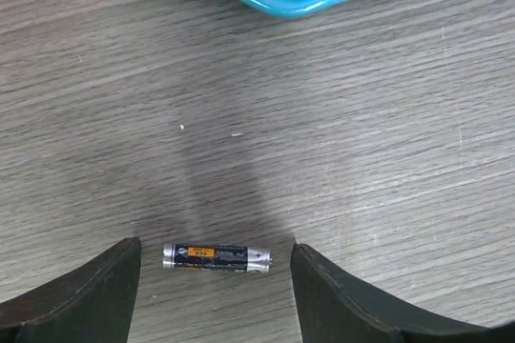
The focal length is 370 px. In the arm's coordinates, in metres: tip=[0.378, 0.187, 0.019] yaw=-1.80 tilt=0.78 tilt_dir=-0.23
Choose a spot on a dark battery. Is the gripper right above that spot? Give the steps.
Dark battery: at (230, 258)
Where the gripper would land: (214, 251)
Error right in the image ≈ 0.007 m
Error up in the image ≈ -0.002 m
Image right, in the arm's axes = (cos(yaw), sin(yaw)) = (cos(-1.80), sin(-1.80)) = (-0.227, -0.974)
Image up, in the arm's axes = (-sin(yaw), cos(yaw)) = (0.974, -0.227)
Move = error right * image right + error up * image up = 0.007 * (-0.227, -0.974) + (-0.002) * (0.974, -0.227) = (-0.004, -0.006) m
New position = tip + move = (0.378, 0.187) + (-0.004, -0.006) = (0.374, 0.181) m
Length of the move = sqrt((-0.004)^2 + (-0.006)^2) = 0.007 m
Lined up (within 0.02 m)? 0.007 < 0.02, so yes
